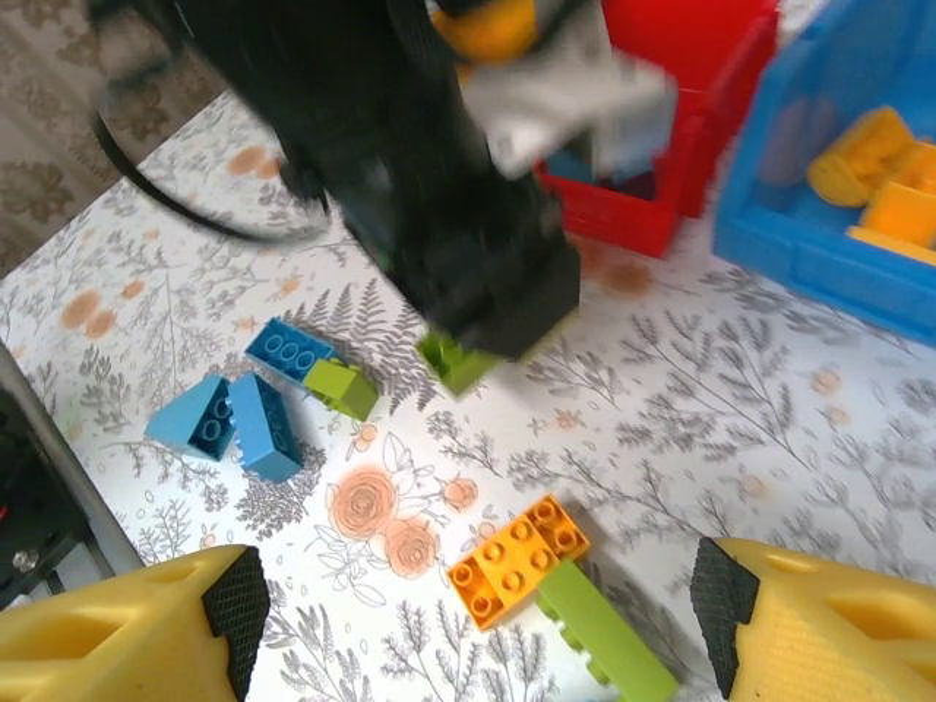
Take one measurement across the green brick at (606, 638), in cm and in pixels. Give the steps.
Real size ~ 1.9 cm
Edge pixels: (589, 654), (625, 622)
Size in pixels = sqrt((625 - 589)**2 + (654 - 622)**2) = 48 px
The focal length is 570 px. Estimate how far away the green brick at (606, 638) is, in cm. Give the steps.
Depth = focal length * real size / size in pixels = 570 * 1.9 / 48 = 22.6 cm
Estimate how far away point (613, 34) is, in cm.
41.4
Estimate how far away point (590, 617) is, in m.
0.23
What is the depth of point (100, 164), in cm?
64.6
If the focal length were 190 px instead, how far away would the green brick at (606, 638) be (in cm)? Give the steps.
Depth = focal length * real size / size in pixels = 190 * 1.9 / 48 = 7.5 cm
